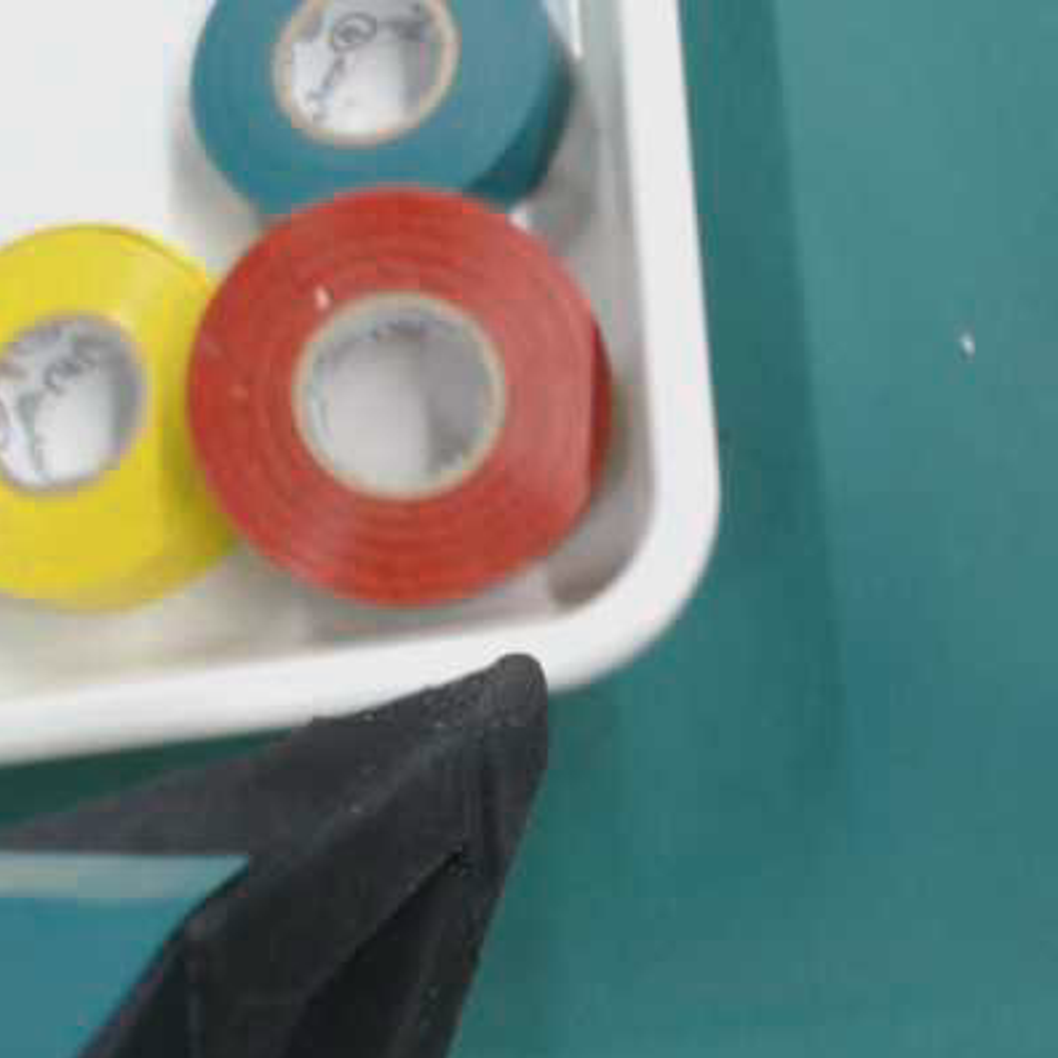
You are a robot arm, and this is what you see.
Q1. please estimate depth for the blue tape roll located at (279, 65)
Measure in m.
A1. 0.330 metres.

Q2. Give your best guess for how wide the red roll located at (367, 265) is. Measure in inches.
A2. 2.9 inches.

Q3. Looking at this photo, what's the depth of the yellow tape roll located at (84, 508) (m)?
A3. 0.318 metres.

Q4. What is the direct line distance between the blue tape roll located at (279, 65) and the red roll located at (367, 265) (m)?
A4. 0.059 metres.

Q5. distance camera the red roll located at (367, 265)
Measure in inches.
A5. 11.8 inches.

